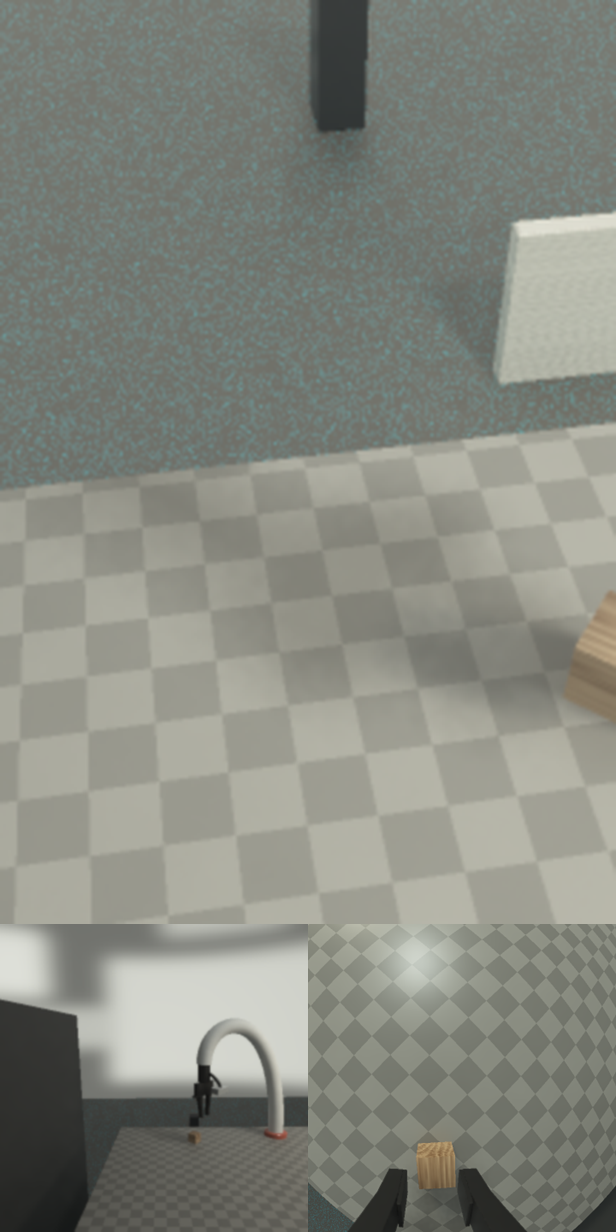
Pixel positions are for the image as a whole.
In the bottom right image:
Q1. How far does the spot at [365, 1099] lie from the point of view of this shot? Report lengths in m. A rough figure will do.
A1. Approx. 0.20 metres.

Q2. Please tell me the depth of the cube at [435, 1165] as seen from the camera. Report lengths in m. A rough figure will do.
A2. Approx. 0.18 metres.

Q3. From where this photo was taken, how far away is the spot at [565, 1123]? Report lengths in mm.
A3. Approx. 246 millimetres.

